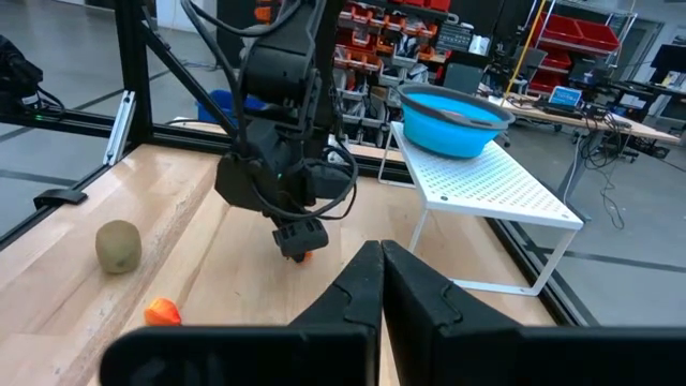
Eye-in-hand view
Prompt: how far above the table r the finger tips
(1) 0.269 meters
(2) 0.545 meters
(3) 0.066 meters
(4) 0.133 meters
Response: (1) 0.269 meters

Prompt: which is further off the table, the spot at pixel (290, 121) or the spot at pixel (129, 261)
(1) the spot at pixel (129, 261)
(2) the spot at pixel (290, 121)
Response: (2) the spot at pixel (290, 121)

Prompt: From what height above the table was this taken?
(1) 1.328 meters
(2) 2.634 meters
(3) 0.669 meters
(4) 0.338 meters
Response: (4) 0.338 meters

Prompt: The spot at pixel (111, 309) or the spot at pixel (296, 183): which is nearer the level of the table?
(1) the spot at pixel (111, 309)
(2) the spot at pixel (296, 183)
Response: (1) the spot at pixel (111, 309)

